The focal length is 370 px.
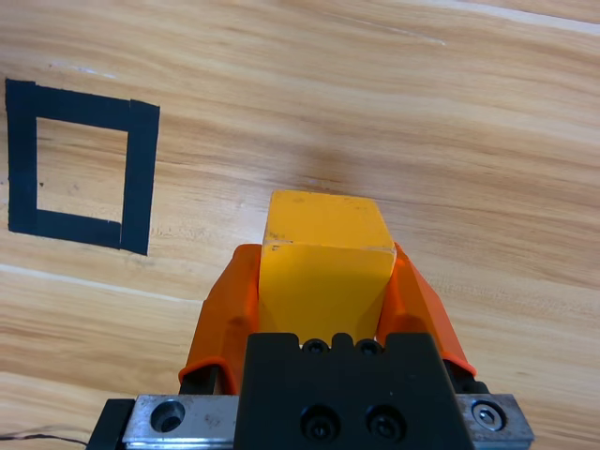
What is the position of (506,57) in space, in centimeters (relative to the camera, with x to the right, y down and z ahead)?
(12.3, -10.4, 21.6)

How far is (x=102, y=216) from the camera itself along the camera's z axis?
0.831ft

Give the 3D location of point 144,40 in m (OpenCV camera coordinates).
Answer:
(-0.096, -0.118, 0.224)

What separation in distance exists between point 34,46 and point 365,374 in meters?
0.28

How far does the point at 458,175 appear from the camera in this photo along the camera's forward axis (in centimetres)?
23.4

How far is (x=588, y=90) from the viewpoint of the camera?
0.22 m

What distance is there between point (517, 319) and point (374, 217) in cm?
18.5

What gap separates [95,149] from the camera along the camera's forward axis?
9.54 inches

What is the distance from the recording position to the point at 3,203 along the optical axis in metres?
0.26

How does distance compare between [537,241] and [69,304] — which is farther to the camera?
[69,304]

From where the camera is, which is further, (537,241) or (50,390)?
(50,390)

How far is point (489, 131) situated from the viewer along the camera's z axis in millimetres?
227

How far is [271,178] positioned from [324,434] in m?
0.19

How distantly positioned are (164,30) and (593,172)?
0.925 feet

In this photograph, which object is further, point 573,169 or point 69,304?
point 69,304

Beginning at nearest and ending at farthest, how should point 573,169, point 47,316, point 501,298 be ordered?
point 573,169, point 501,298, point 47,316

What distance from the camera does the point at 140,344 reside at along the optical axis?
276mm

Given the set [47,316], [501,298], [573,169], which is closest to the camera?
[573,169]

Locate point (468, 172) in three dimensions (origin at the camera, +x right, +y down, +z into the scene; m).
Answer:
(0.108, -0.038, 0.234)

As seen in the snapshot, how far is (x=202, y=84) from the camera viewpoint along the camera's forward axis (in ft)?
0.75

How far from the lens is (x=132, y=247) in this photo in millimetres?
258

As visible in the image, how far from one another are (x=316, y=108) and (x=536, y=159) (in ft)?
0.47
